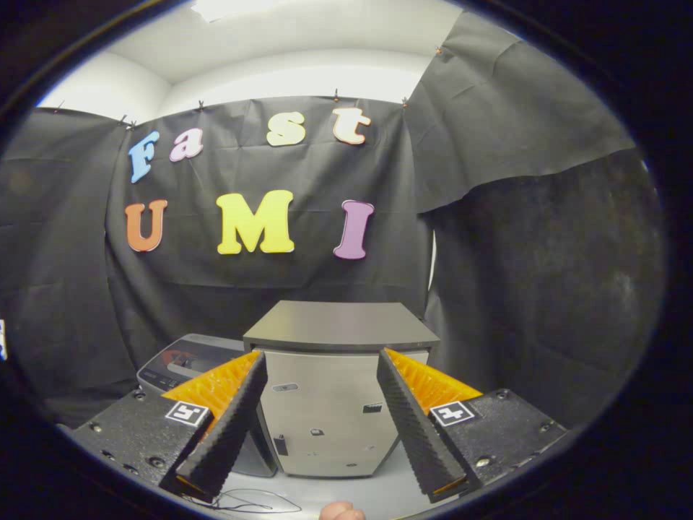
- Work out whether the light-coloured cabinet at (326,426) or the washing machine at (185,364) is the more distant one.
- the washing machine
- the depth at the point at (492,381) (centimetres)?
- 53.8 centimetres
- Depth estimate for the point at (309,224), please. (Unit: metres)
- 1.007 metres
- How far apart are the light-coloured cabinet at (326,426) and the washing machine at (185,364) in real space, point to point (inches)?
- 19.4 inches
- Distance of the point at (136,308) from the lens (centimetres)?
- 87.9 centimetres
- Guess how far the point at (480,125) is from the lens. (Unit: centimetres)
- 50.1 centimetres
